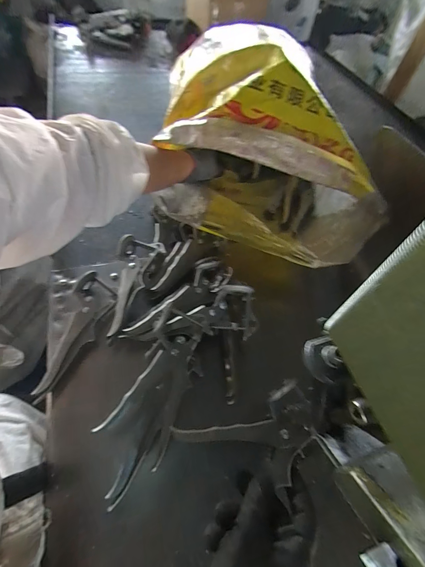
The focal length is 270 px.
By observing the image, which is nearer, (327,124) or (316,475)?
(316,475)

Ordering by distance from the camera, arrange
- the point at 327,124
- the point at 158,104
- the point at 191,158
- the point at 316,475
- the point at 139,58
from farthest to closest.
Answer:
1. the point at 139,58
2. the point at 158,104
3. the point at 191,158
4. the point at 327,124
5. the point at 316,475

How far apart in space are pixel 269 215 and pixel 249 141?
21.3cm

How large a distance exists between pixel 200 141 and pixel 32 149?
0.202 meters

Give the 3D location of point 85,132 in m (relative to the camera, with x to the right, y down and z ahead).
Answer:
(-0.124, -0.148, 0.269)

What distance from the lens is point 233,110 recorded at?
0.336 m

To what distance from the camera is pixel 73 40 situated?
1141 millimetres

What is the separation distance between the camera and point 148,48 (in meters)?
1.026

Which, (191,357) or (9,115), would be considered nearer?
(9,115)

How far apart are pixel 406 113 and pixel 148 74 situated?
32.43 inches

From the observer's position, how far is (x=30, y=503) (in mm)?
233

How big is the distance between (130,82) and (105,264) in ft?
2.420

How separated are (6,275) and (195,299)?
647 millimetres

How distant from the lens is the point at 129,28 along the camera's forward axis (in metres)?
1.037

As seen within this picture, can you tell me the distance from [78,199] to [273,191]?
1.360 feet

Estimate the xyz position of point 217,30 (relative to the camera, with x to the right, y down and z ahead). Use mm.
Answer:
(9, -481, 522)

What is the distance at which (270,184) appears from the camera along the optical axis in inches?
22.71

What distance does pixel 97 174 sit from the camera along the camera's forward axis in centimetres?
27.6

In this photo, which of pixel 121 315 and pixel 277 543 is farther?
pixel 121 315

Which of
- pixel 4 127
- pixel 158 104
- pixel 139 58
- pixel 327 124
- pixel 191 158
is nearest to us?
pixel 4 127

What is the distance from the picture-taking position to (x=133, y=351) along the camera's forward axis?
15.26 inches

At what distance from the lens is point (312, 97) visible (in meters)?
0.349

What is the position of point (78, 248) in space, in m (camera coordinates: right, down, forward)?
(-0.225, -0.059, 0.462)
